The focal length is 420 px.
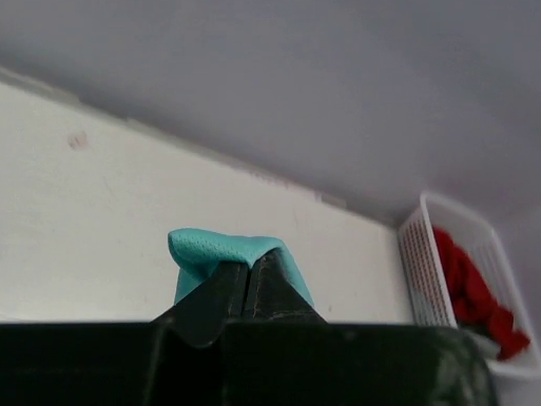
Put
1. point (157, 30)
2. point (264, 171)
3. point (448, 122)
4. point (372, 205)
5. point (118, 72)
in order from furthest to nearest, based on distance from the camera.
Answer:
1. point (372, 205)
2. point (264, 171)
3. point (448, 122)
4. point (118, 72)
5. point (157, 30)

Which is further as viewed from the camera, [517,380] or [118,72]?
[517,380]

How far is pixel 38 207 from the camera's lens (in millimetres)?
506

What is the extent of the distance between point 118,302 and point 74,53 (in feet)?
1.132

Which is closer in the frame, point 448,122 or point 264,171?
point 448,122

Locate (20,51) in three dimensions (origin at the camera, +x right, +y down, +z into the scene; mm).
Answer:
(-343, -208, 563)

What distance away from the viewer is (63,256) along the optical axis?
1.622 feet

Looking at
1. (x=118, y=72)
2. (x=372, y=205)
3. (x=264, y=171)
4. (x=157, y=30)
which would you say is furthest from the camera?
(x=372, y=205)

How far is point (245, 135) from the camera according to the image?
709mm

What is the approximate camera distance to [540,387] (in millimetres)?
777

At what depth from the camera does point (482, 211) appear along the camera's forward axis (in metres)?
0.920

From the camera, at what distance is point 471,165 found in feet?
2.579

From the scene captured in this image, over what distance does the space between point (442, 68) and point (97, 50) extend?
49.0 cm

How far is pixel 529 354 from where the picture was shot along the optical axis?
793 mm

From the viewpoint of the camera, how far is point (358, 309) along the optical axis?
2.390 ft

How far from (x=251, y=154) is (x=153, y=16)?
291 millimetres

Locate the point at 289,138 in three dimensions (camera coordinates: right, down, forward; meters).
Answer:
(0.033, -0.111, 0.716)

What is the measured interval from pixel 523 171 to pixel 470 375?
913 millimetres

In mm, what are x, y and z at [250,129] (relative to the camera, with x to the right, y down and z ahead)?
(-34, -124, 697)

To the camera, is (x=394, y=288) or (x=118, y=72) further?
(x=394, y=288)

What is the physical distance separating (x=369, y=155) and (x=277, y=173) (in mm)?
173

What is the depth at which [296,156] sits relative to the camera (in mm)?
756

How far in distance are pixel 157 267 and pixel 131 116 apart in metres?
0.261
